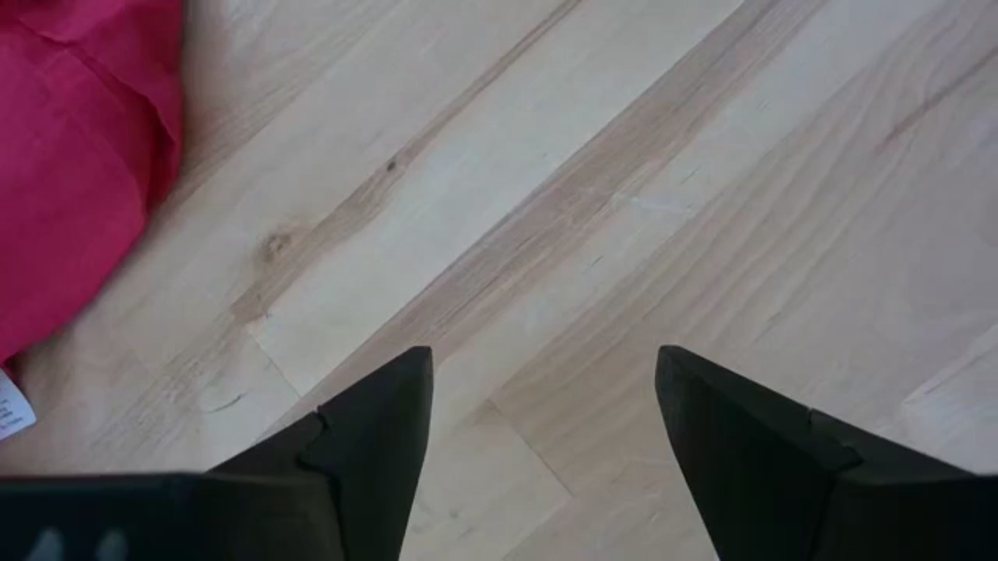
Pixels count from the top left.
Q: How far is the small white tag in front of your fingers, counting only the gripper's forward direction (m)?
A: 0.083 meters along the approach axis.
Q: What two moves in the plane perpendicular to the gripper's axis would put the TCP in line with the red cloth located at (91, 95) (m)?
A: Move 0.157 meters left and 0.058 meters up.
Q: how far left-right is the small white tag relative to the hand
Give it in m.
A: Best guess: 0.215 meters left.
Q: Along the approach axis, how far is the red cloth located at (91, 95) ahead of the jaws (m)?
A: Close to 0.093 meters.
